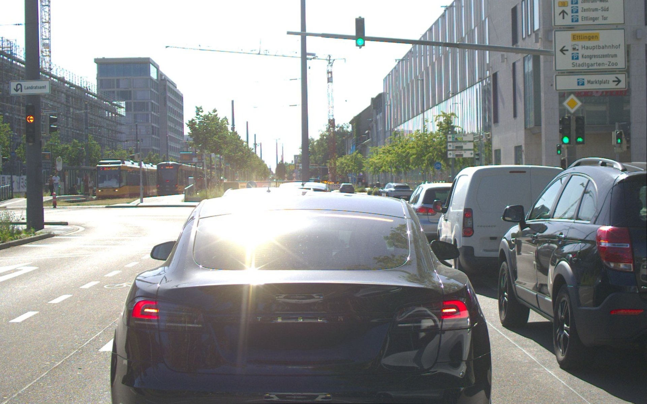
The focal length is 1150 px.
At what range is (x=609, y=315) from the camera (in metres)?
8.49

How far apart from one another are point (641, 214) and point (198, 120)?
66459 millimetres

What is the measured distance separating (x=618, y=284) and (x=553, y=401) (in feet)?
3.47

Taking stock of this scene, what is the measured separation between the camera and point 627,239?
8555 mm

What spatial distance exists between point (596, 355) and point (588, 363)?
0.09 m

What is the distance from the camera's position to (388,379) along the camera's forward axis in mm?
5259

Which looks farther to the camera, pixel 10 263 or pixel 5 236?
pixel 5 236

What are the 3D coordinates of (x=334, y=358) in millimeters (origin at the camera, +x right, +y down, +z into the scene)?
(63, 750, 5437)

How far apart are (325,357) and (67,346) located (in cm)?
570

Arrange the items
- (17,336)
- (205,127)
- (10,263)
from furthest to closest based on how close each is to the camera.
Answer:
1. (205,127)
2. (10,263)
3. (17,336)

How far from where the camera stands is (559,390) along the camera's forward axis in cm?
847

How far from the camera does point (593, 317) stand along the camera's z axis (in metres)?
8.73

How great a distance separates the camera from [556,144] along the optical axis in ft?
221

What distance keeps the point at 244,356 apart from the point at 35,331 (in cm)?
711

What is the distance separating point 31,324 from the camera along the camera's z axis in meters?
12.2

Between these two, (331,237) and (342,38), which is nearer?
(331,237)

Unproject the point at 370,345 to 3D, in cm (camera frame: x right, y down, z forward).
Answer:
(22, 68, 533)

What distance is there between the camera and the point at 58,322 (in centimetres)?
1234

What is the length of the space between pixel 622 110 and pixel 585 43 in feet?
128

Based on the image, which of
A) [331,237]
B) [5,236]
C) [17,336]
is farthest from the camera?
[5,236]

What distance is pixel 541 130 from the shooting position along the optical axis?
73131mm

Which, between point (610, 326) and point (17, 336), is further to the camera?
point (17, 336)

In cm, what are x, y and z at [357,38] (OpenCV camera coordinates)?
(102, -454, 3299)
